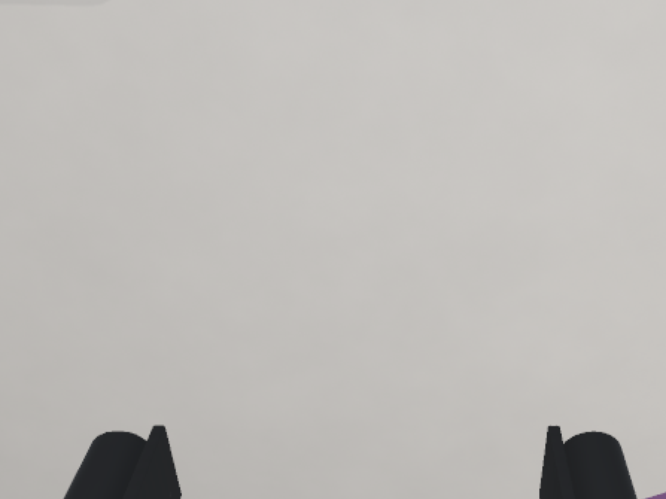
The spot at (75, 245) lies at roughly 45.7cm from the camera.
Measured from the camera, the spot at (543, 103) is 37.6cm away.
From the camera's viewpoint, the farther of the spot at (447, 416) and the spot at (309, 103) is the spot at (447, 416).
